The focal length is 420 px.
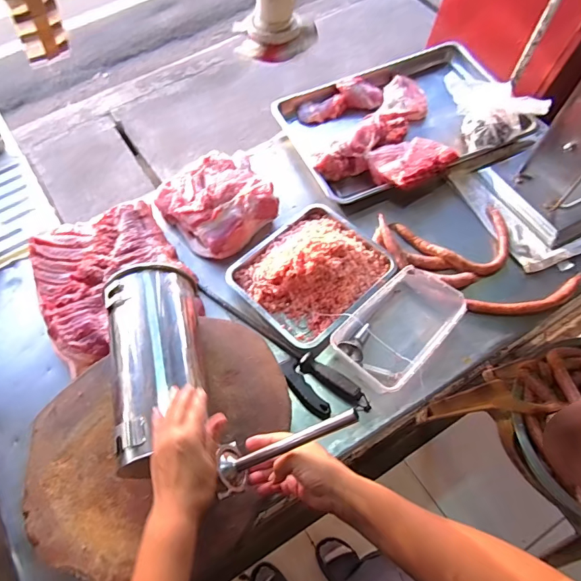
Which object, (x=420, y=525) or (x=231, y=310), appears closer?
(x=420, y=525)

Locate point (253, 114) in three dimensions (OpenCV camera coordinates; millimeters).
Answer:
(-195, -866, 2165)

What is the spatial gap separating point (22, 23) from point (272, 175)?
0.627 m

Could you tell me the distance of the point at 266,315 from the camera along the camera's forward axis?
85.5cm

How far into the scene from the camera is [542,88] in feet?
5.489

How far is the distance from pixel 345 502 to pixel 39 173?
2246 millimetres

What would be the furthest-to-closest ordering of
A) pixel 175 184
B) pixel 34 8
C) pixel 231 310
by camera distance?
1. pixel 175 184
2. pixel 231 310
3. pixel 34 8

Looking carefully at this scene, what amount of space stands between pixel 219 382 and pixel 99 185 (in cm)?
172.4

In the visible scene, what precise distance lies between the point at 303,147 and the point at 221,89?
144.2 centimetres

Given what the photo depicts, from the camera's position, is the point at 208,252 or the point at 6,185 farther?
the point at 6,185

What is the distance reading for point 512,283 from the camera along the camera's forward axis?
958 mm

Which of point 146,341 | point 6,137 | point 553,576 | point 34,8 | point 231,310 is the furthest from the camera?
point 6,137

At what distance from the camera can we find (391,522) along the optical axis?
0.438m

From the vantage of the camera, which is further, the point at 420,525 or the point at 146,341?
the point at 146,341

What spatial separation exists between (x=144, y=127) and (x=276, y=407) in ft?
6.256

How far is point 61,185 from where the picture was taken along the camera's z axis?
2059mm

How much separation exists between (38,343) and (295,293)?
55.2 cm

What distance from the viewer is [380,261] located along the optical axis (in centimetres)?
93.4

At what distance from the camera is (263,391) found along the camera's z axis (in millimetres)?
712

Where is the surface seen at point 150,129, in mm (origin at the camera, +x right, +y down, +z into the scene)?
(-717, -803, 2149)

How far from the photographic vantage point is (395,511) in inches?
17.37

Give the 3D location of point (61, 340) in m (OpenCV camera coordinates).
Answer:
(-0.448, 0.098, 0.781)

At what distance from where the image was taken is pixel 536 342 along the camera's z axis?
1.595 m
